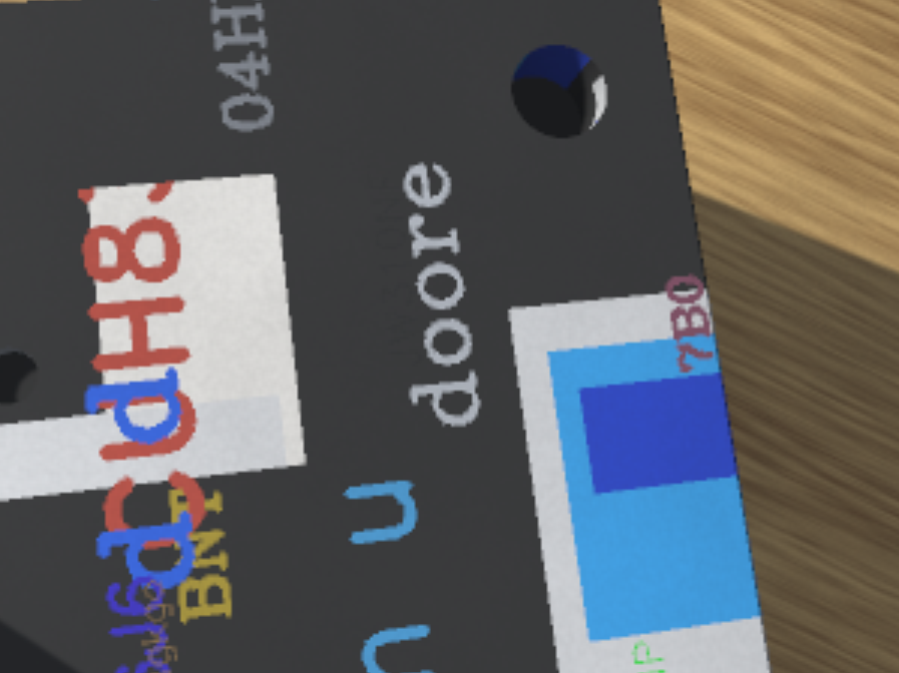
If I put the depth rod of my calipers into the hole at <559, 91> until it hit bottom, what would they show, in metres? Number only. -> 0.01
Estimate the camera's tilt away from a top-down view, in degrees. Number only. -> 14
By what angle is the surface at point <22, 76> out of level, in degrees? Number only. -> 0
